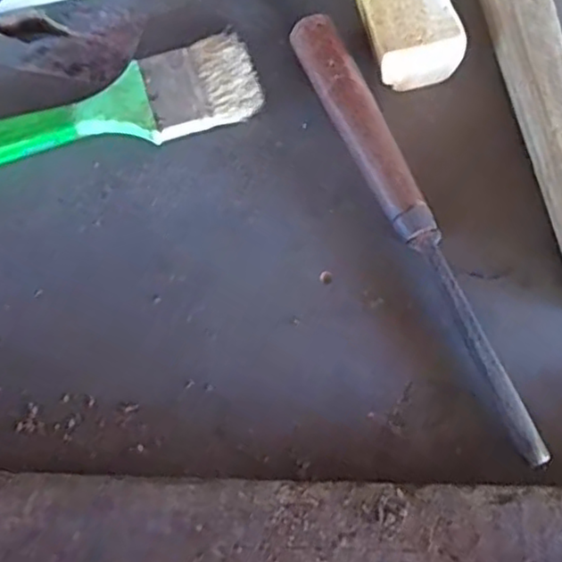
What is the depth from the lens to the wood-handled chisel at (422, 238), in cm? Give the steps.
Opposite edges: (302, 19), (548, 462)
Real size across the view ≈ 29.5 cm
Apparent size = √((548 − 302)² + (462 − 19)²) = 507 px
Focal length ≈ 670 px
Depth = focal length × real size / apparent size = 670 × 29.5 / 507 = 39.0 cm
